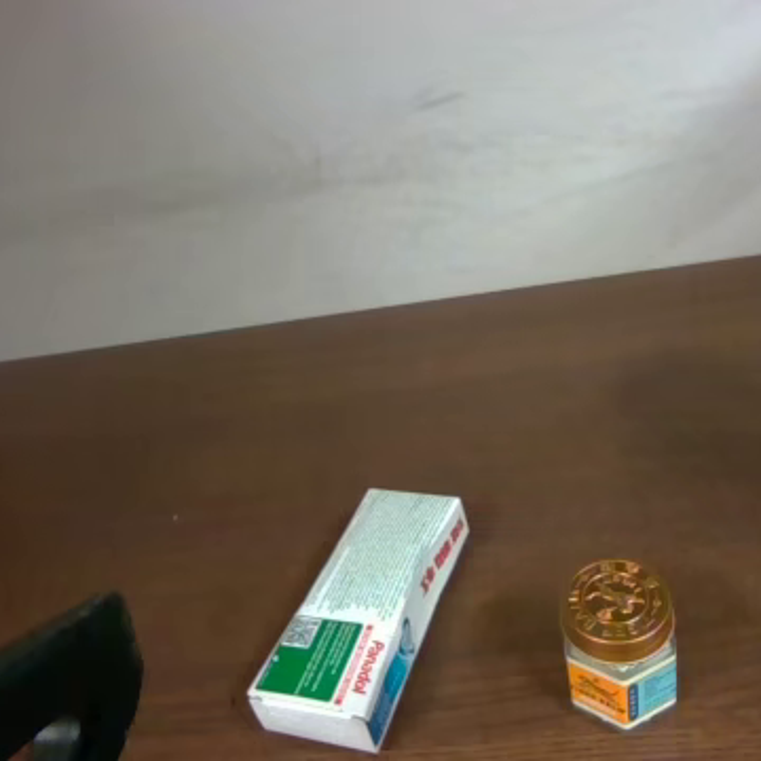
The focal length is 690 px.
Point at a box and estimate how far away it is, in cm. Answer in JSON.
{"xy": [326, 690], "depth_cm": 25.7}
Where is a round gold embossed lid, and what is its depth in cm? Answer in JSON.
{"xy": [616, 611], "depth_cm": 23.8}
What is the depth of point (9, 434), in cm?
54.2
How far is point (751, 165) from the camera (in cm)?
57.2
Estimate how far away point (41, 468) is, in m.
0.488
